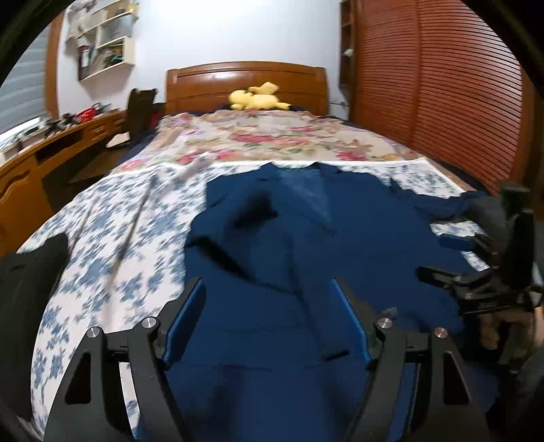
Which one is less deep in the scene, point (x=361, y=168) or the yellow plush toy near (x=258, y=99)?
Of point (x=361, y=168) and the yellow plush toy near (x=258, y=99), the camera is closer to point (x=361, y=168).
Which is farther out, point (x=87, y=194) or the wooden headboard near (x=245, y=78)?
Of point (x=87, y=194) and the wooden headboard near (x=245, y=78), the one with the larger depth is the wooden headboard near (x=245, y=78).
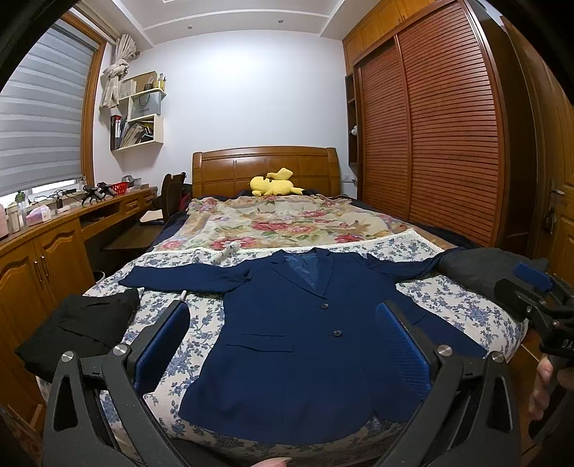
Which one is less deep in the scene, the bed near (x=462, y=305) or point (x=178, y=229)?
Of the bed near (x=462, y=305) and point (x=178, y=229), the camera is closer to the bed near (x=462, y=305).
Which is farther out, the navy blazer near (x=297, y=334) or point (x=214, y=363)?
Of the navy blazer near (x=297, y=334) and point (x=214, y=363), the one with the larger depth is the navy blazer near (x=297, y=334).
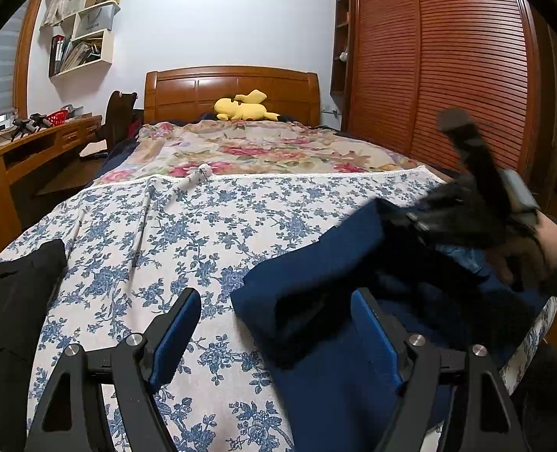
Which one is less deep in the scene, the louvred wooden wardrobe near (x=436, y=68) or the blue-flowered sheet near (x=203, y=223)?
Of the louvred wooden wardrobe near (x=436, y=68) and the blue-flowered sheet near (x=203, y=223), the camera is closer to the blue-flowered sheet.
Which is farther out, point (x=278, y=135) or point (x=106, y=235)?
Of point (x=278, y=135) and point (x=106, y=235), the one with the larger depth is point (x=278, y=135).
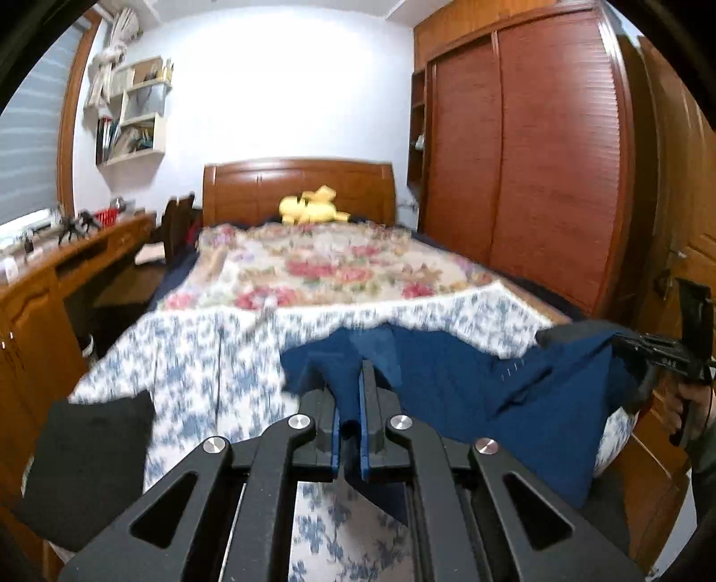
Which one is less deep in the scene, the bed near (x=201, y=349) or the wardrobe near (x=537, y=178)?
Of the bed near (x=201, y=349) and the wardrobe near (x=537, y=178), the camera is closer to the bed.
